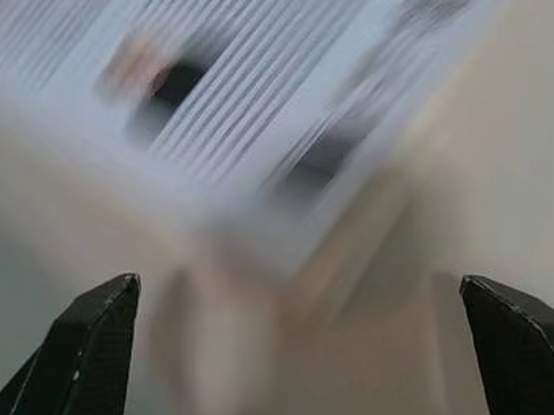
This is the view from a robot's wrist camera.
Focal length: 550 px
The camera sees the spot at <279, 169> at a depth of 13.2 cm.
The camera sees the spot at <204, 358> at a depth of 13.3 cm.
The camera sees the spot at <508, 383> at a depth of 9.3 cm.
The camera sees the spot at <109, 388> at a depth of 8.8 cm.
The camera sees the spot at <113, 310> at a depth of 9.3 cm.
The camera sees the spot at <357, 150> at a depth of 12.8 cm.
